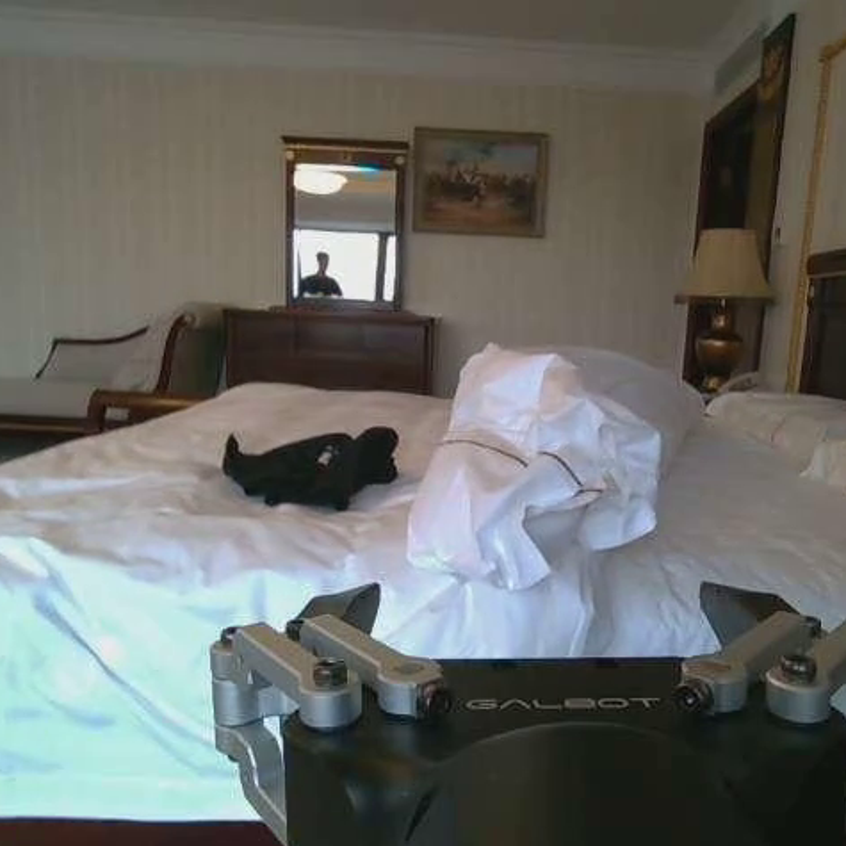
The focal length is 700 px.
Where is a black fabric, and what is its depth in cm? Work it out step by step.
Pixel: (319, 471)
Opposite edges: (232, 477), (394, 466)
Size in the image = sqrt((394 - 232)^2 + (477 - 466)^2) = 162 px
Actual size ≈ 26.4 cm
Distance from the camera = focal length * actual size / size in the image = 700 * 26.4 / 162 = 114.1 cm
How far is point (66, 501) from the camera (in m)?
1.019
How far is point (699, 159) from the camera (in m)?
4.289
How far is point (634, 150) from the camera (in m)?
4.266
